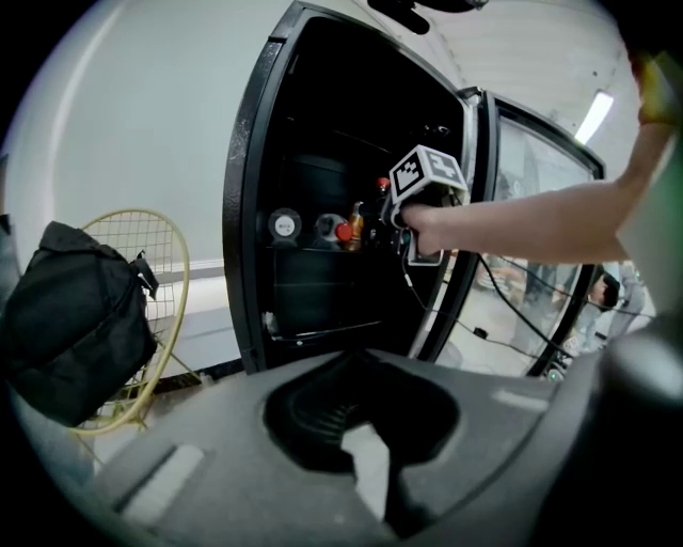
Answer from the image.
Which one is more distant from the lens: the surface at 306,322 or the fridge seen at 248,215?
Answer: surface at 306,322
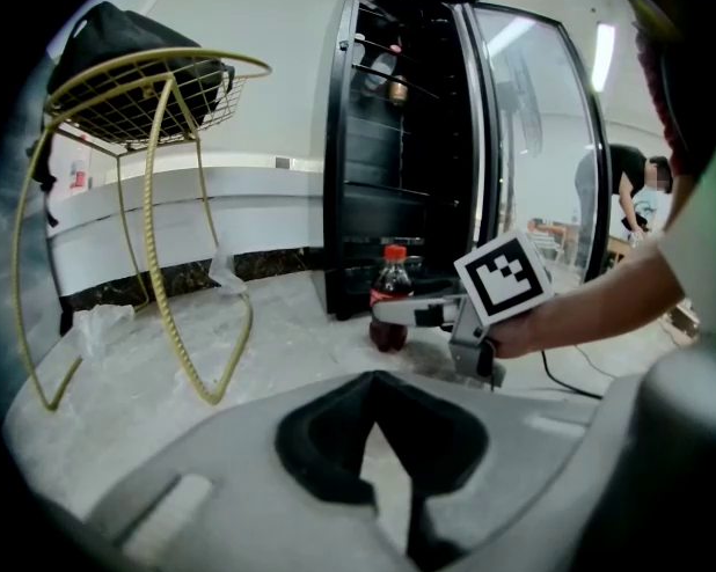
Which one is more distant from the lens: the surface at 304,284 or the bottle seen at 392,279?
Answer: surface at 304,284
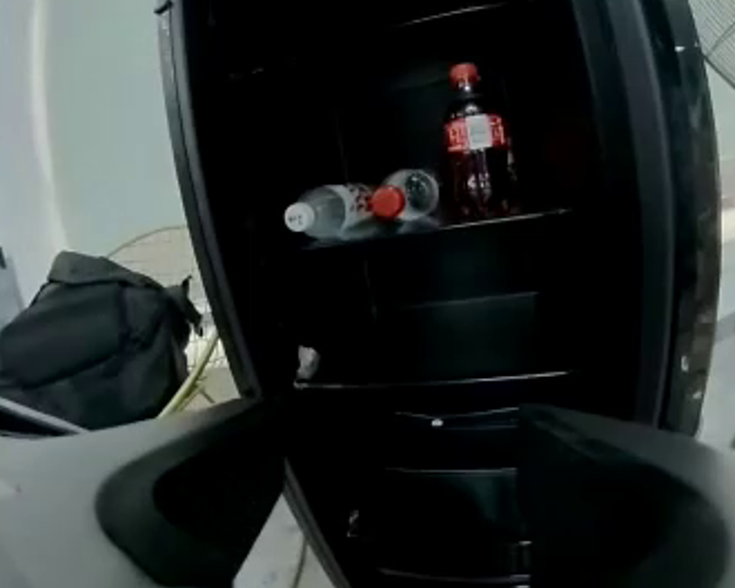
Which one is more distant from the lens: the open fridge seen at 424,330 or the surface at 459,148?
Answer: open fridge seen at 424,330
